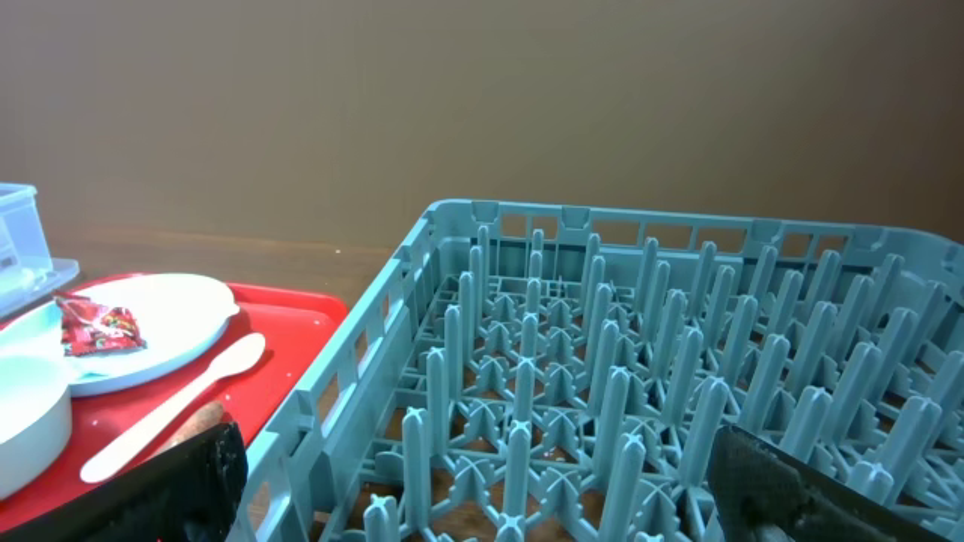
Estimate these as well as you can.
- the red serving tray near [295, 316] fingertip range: 430 millimeters
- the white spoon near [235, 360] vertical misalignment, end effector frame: down: 165 millimeters
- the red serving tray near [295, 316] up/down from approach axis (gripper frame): down: 173 millimeters
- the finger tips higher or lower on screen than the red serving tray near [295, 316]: lower
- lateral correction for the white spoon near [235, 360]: left
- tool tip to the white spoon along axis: 263 millimeters
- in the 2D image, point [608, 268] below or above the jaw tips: above
